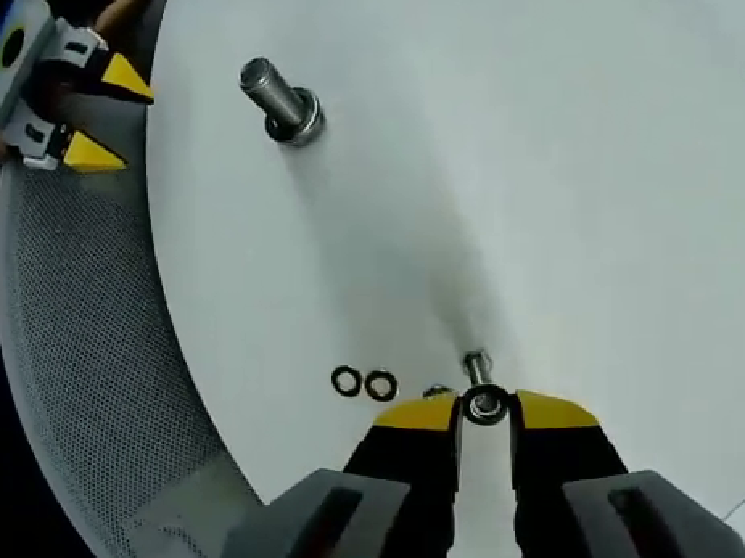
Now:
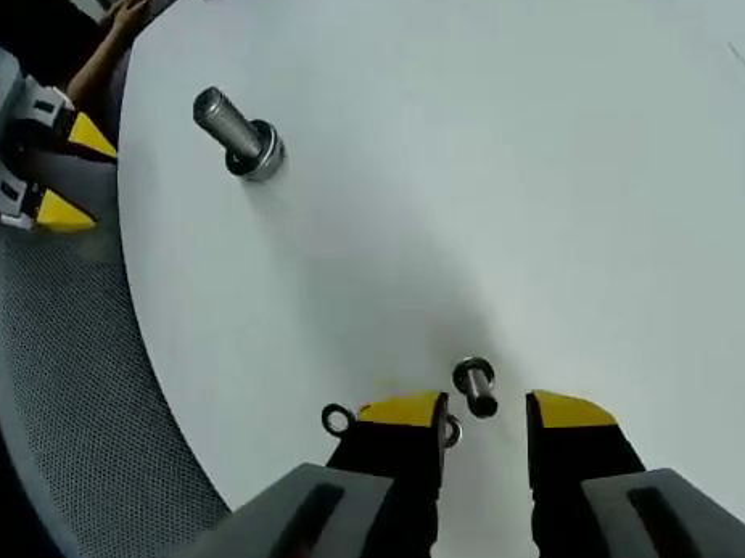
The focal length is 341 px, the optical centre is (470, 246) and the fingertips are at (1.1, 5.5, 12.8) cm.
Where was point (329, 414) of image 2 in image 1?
[338, 374]
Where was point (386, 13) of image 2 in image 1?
out of view
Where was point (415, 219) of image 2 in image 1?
[444, 209]
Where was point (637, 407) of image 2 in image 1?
[620, 411]
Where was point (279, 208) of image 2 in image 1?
[314, 177]
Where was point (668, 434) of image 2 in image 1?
[647, 439]
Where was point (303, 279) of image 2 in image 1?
[331, 249]
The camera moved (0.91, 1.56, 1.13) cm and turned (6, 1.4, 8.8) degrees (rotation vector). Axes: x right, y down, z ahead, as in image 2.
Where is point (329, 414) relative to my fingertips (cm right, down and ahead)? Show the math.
In image 1: (338, 374)
Lens distortion: too large to triangulate
Depth: about 15.1 cm
Right of the camera: about -7.4 cm
Down from the camera: about 8.8 cm
Offset = (right, down, depth) - fingertips = (-7.4, 8.8, 15.1) - (1.1, 5.5, 12.8) = (-8.5, 3.3, 2.3) cm
Between the fingers? no
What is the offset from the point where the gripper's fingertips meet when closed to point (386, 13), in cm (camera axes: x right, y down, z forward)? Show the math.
In image 1: out of view, so can't triangulate
Depth: about 20.7 cm
Right of the camera: about -6.3 cm
Down from the camera: about -17.5 cm
Offset = (right, down, depth) - fingertips = (-6.3, -17.5, 20.7) - (1.1, 5.5, 12.8) = (-7.4, -23.0, 7.9) cm
Between the fingers? no
